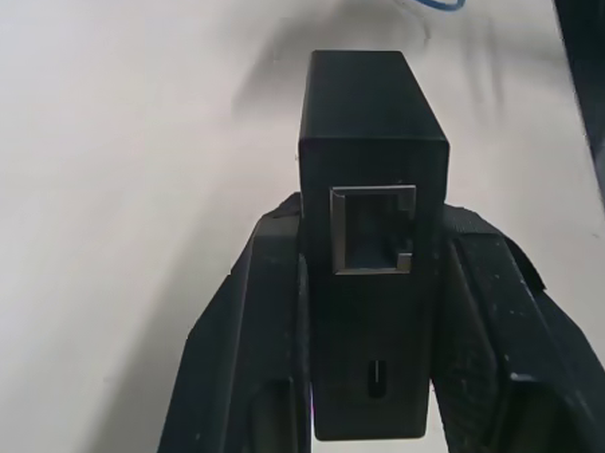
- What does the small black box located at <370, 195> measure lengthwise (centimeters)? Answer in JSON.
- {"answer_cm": 7.2}
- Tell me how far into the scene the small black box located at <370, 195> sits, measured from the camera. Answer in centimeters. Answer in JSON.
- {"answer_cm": 7.2}
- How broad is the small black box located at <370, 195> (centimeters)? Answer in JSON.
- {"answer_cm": 1.9}
